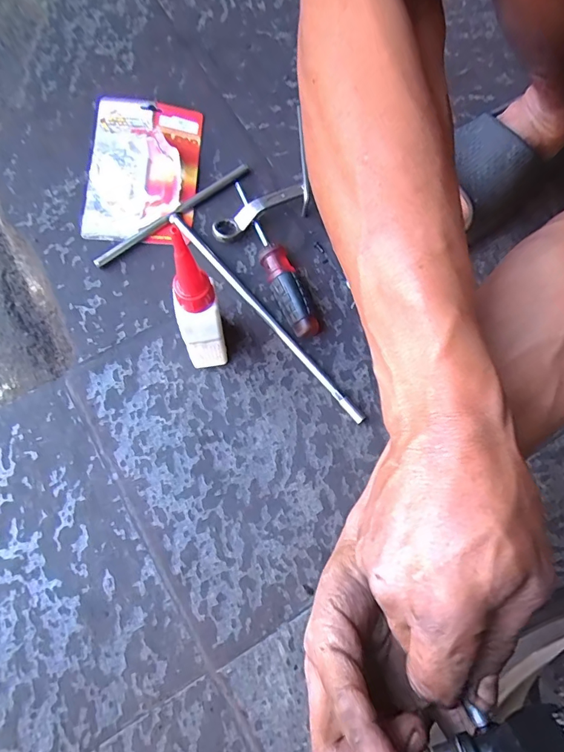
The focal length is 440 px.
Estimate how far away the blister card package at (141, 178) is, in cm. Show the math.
Edges: (119, 97), (119, 241)
Actual size across the view ≈ 15.8 cm
Size in pixels = 241 - 97 = 144 px
Depth = focal length * actual size / size in pixels = 440 * 15.8 / 144 = 48.3 cm
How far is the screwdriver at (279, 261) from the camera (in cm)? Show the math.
Edges: (237, 184), (314, 336)
Actual size across the view ≈ 17.6 cm
Size in pixels = sqrt((314 - 237)^2 + (336 - 184)^2) = 170 px
Depth = focal length * actual size / size in pixels = 440 * 17.6 / 170 = 45.6 cm
